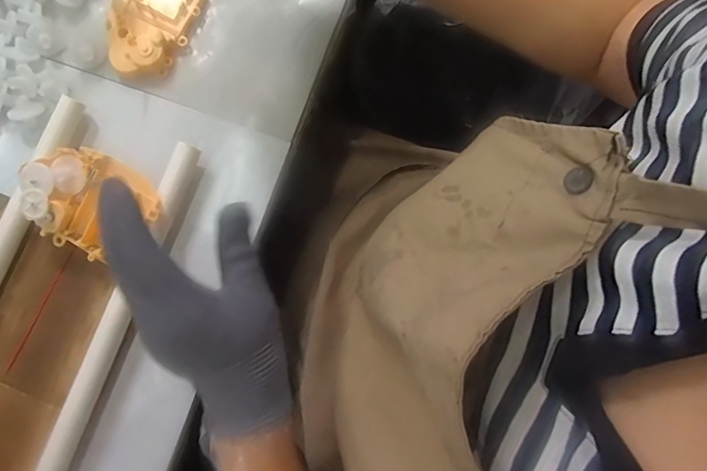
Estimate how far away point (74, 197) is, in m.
0.344
